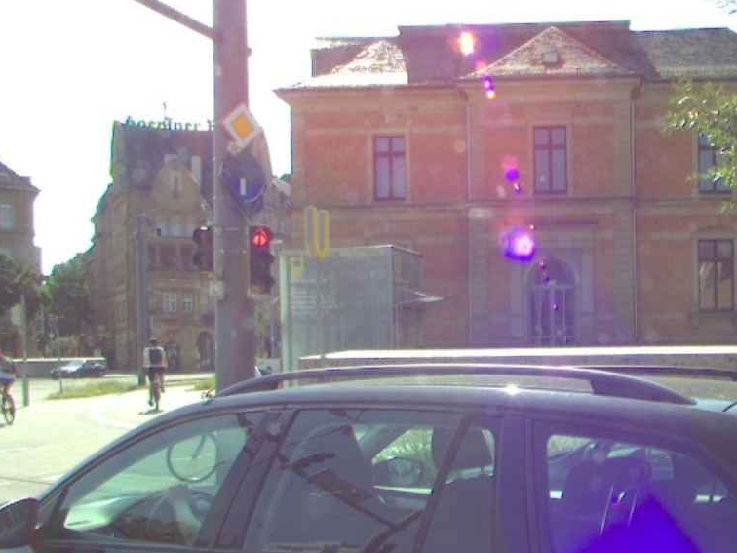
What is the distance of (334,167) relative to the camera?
38.1m

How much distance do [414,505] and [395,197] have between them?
3389 cm

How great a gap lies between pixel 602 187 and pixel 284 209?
12.1m

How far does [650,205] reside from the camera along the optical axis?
34.8 meters

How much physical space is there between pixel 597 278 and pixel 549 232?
2.39 m

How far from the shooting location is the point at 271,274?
12.4m

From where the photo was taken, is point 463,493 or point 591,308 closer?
point 463,493

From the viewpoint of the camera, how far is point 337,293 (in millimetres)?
28307

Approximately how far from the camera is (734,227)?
1343 inches

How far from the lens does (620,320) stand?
3418 centimetres

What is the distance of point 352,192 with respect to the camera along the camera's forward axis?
124 ft

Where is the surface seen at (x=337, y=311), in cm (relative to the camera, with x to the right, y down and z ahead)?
(-78, 99, 2828)

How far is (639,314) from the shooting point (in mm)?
34791

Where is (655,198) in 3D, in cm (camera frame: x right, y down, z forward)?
(1070, -288, 3492)

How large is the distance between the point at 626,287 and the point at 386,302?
431 inches

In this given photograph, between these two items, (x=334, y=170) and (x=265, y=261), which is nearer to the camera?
(x=265, y=261)

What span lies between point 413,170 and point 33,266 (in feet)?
176

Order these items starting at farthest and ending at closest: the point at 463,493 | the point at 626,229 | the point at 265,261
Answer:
the point at 626,229 > the point at 265,261 > the point at 463,493

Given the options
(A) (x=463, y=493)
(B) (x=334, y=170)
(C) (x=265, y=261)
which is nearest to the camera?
(A) (x=463, y=493)

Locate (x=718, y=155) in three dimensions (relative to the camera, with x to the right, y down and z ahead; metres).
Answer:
(3.36, -1.15, 8.91)

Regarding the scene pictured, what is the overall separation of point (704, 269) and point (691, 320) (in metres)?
5.83

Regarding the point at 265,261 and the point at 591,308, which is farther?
the point at 591,308

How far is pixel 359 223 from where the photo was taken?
37.6 metres
